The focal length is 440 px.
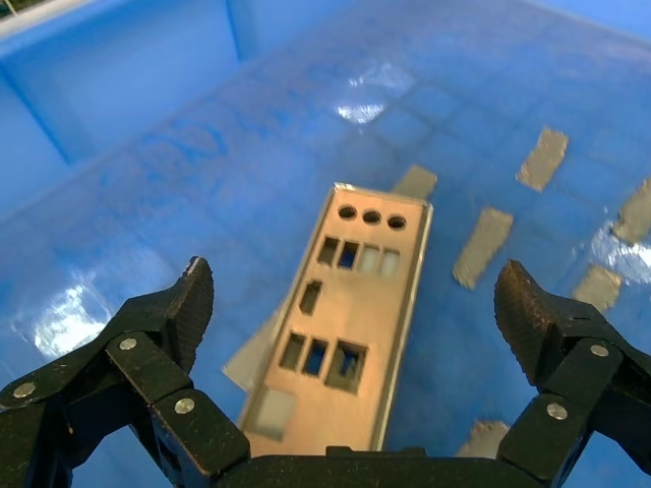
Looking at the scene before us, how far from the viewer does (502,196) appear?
0.222m

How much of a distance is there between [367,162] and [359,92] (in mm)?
62

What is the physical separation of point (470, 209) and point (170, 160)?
168 millimetres

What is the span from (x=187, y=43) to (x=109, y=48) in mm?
46

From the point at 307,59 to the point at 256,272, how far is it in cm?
17.0

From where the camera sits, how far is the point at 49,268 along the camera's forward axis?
217 millimetres

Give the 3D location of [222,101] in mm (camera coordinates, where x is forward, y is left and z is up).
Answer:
(282, 65, 91)

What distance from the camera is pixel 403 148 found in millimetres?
247

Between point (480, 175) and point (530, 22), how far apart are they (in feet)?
0.529

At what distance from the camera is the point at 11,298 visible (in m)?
0.209

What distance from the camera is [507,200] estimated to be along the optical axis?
220mm

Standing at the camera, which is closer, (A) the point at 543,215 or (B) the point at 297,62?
(A) the point at 543,215

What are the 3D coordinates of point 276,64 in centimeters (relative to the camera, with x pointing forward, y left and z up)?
(30.2, 3.3, 12.2)

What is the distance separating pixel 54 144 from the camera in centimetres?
23.7

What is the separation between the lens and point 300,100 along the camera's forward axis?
279 millimetres

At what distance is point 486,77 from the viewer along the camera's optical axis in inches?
11.00

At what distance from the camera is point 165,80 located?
261 mm

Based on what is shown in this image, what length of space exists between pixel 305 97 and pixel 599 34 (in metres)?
0.212

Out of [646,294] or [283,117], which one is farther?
[283,117]

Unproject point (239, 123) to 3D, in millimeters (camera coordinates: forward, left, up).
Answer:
(270, 52, 73)
